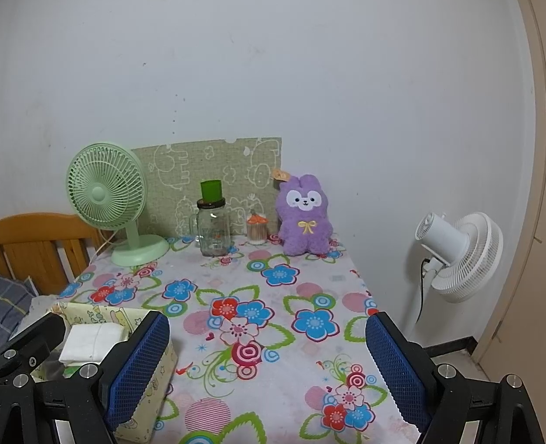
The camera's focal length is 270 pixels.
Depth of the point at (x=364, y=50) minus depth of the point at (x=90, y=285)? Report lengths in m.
About 0.10 metres.
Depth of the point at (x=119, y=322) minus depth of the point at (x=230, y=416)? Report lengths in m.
About 0.05 metres.
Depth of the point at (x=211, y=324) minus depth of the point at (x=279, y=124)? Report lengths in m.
About -0.27 metres.
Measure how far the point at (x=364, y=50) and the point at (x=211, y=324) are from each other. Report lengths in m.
About 0.79 metres.
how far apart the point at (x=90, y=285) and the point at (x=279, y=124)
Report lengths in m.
About 0.64 metres.
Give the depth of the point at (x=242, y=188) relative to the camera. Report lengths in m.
About 0.76 metres.
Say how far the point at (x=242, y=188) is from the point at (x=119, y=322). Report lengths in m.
About 0.52 metres.
